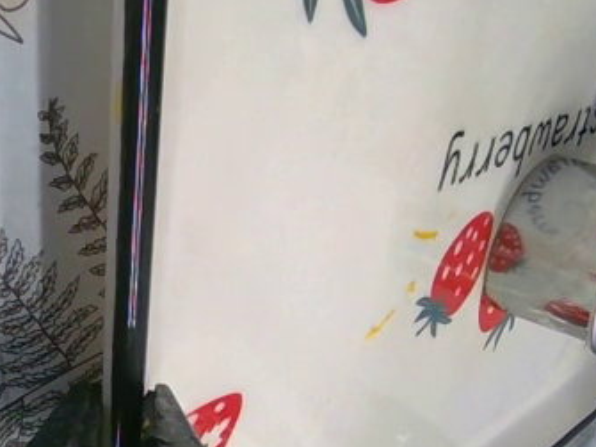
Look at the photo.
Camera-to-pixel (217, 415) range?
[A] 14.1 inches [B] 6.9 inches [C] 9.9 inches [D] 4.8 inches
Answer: B
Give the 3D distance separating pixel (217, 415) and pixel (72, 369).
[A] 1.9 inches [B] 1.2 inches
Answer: A
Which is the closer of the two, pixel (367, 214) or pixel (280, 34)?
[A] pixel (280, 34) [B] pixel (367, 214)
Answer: A
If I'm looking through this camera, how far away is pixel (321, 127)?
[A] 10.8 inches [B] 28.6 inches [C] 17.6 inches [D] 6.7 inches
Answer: D
